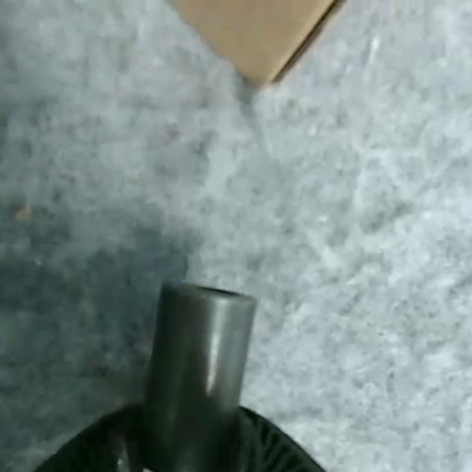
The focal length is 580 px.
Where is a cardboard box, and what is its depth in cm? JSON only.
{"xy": [261, 34], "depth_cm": 13.1}
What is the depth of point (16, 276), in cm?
12.7
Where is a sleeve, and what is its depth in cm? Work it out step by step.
Position in the image: (197, 369)
Endpoints: (149, 374), (240, 390)
Span in the image = sqrt((240 - 149)**2 + (390 - 374)**2) = 92 px
True span ~ 1.8 cm
Distance from the camera = focal length * true span / span in the image = 580 * 1.8 / 92 = 11.3 cm
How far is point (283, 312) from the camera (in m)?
0.146
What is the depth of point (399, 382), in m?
0.153
